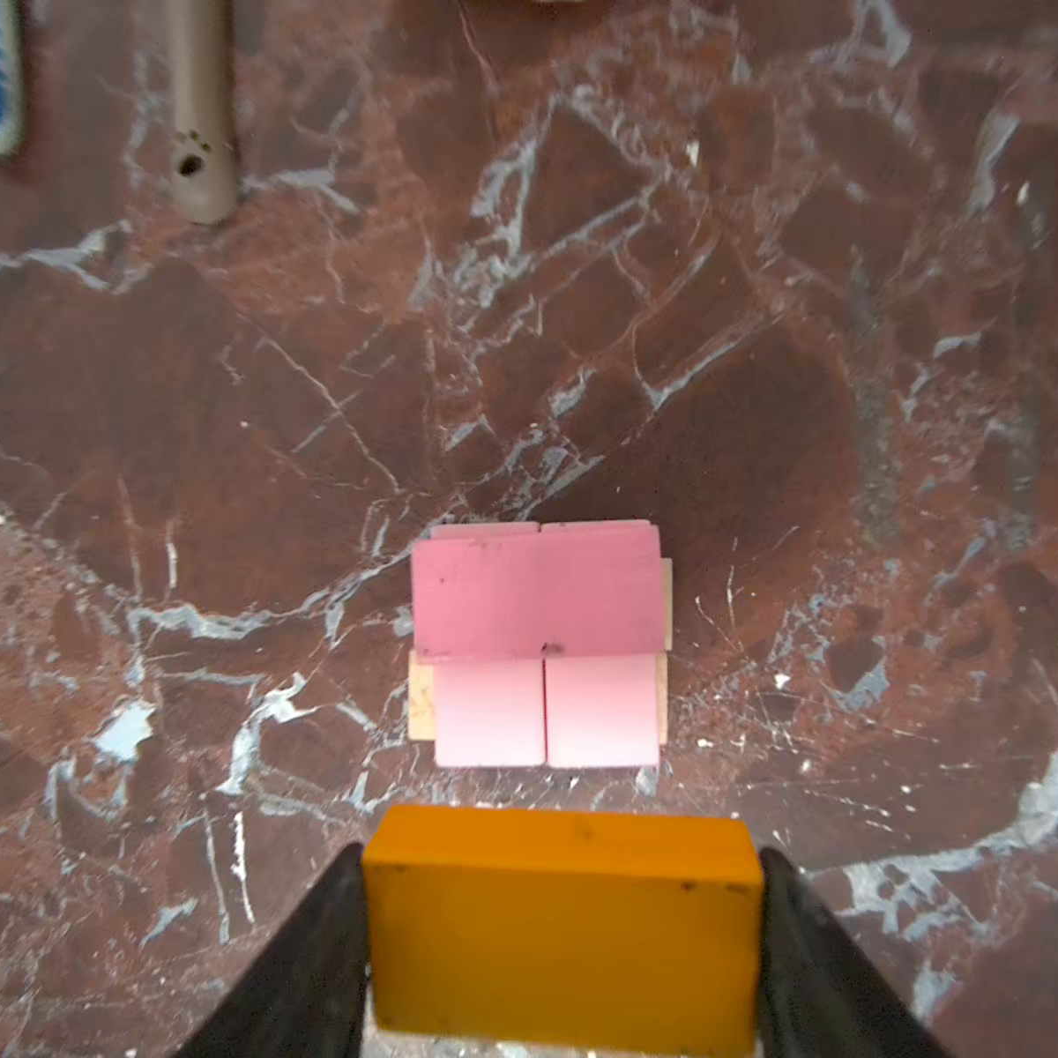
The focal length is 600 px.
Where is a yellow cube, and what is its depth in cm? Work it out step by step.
Pixel: (554, 927)
Endpoints: (368, 921), (760, 939)
Span in pixels = √((760 − 368)² + (939 − 921)²) = 392 px
Physical span ≈ 5.6 cm
Depth = focal length × physical span ÷ span in pixels = 600 × 5.6 ÷ 392 = 8.6 cm
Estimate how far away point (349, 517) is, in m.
0.192
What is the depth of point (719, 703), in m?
0.183
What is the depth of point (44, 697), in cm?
19.5
